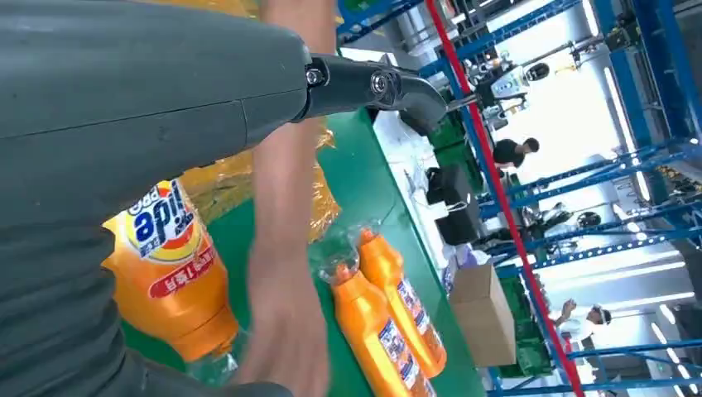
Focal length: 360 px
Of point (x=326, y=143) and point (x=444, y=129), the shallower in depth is point (x=326, y=143).
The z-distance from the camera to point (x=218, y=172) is 40 cm.
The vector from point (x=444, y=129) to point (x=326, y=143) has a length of 200 cm.
